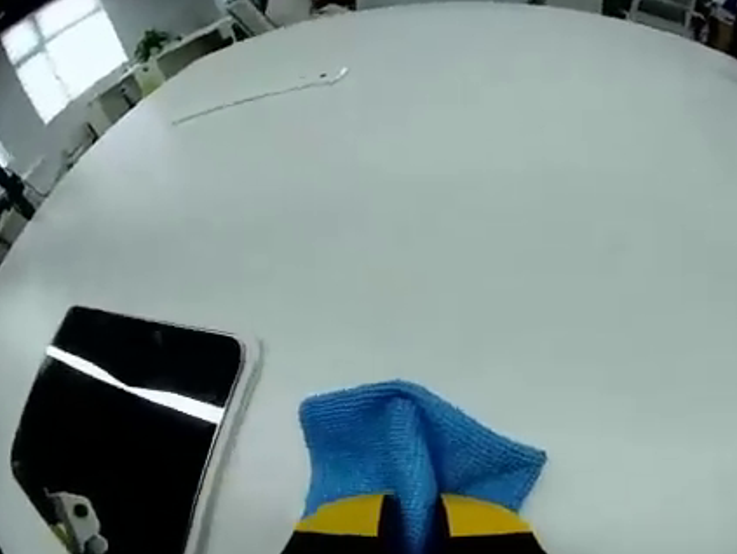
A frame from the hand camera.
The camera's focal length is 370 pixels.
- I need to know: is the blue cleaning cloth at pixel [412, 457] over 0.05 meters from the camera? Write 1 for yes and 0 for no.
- 1
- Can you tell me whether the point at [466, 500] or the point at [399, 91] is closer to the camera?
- Looks like the point at [466, 500].
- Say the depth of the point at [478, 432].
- Roughly 0.104 meters from the viewpoint.
